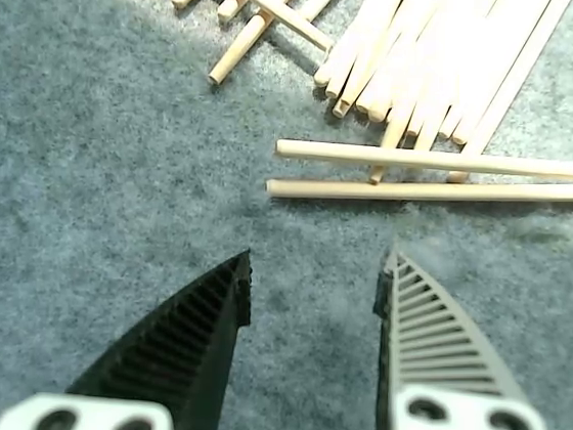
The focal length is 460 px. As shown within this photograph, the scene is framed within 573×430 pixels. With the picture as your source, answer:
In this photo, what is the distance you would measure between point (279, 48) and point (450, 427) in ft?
0.549

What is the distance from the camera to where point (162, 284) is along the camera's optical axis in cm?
18.7

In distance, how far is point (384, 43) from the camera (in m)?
0.191

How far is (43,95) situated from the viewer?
21.3 centimetres

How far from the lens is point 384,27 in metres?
0.191

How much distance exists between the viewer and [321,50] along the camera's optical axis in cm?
19.6

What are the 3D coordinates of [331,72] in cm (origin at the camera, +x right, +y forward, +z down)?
(1.8, 18.9, -5.9)

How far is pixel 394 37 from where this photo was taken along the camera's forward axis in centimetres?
19.1

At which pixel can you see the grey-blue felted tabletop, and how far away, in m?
[73,163], 0.206 m

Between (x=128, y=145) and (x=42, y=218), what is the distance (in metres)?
0.050

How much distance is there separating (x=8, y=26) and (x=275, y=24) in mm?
130

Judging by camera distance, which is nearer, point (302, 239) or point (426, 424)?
point (426, 424)

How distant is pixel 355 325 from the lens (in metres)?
0.180

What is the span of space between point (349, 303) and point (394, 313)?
6.8 centimetres

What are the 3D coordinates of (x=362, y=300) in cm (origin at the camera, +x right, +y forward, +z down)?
(3.0, 18.1, 3.3)

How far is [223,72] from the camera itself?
7.89 inches
